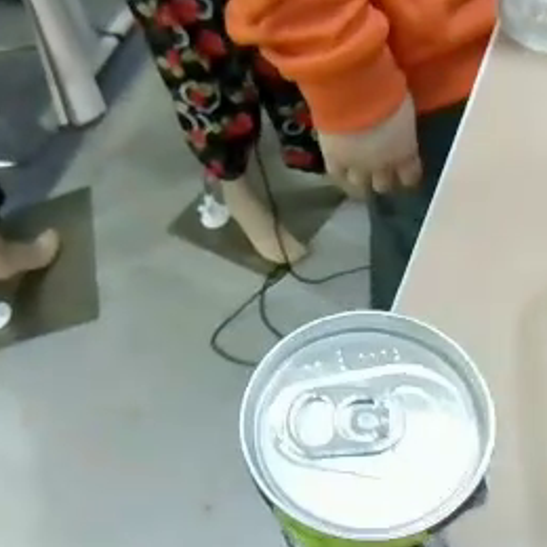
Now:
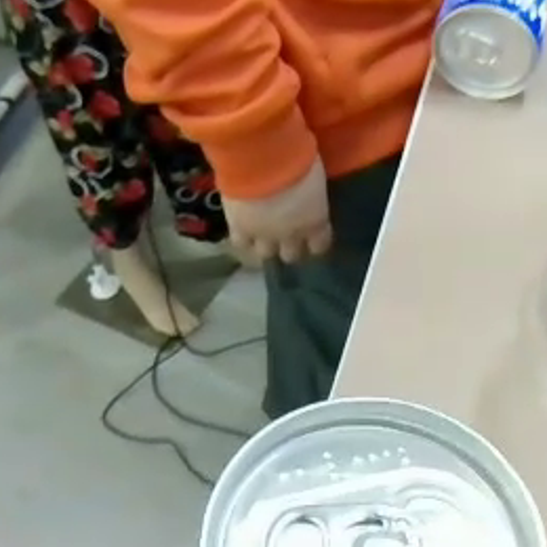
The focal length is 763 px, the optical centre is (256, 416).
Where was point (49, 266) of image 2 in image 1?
[161, 196]
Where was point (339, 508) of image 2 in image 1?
[343, 390]
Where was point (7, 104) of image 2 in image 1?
[116, 39]
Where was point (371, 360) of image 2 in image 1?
[426, 288]
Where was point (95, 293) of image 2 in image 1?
[206, 222]
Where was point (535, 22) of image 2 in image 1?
out of view
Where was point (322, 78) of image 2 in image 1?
[412, 21]
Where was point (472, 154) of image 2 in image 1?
[531, 104]
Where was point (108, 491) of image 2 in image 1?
[214, 413]
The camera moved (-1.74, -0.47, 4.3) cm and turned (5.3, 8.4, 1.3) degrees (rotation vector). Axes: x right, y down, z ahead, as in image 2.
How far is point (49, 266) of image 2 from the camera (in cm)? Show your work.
In image 1: (161, 196)
Lens distortion: too large to triangulate
Depth ≈ 151.4 cm
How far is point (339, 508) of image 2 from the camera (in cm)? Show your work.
In image 1: (343, 390)
Lens distortion: small
With the camera's turn undone = (343, 390) rotated by (-5.3, -8.4, -1.3) degrees = (231, 460)
Shift in x = 231 - 339 = -108 px
Pixels from centre = 231 - 256 = -25 px
Depth = (focal length * move right - pixels from centre * move ahead) / shift = (763 * (-1.74) - (-25) * 4.3) / (-108) = (-1327.62 - (-107.5)) / (-108) = -1220.12 / (-108) = 11.3 cm
